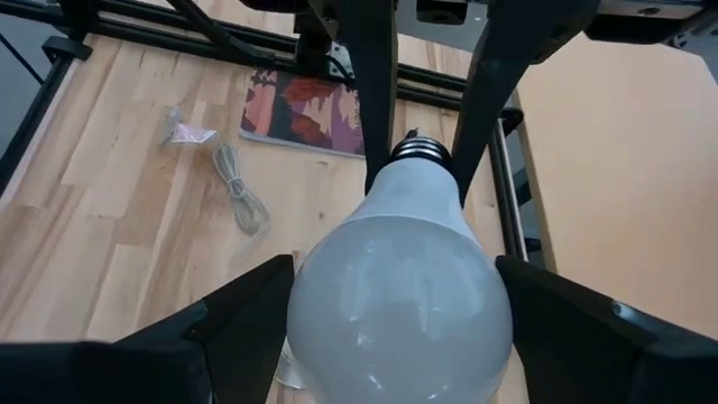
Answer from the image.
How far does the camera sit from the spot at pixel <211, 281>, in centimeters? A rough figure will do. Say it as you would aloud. forty-seven centimetres
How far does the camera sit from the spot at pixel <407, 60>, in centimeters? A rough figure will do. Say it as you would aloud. seventy-five centimetres
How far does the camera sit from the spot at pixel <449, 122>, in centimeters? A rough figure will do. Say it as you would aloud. seventy-one centimetres
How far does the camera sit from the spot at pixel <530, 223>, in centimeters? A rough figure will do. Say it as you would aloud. sixty-seven centimetres
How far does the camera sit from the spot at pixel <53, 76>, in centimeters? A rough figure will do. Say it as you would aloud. fifty-four centimetres
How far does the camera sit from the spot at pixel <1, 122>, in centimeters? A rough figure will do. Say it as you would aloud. forty-nine centimetres
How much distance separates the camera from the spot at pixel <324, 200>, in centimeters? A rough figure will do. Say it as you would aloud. fifty-six centimetres
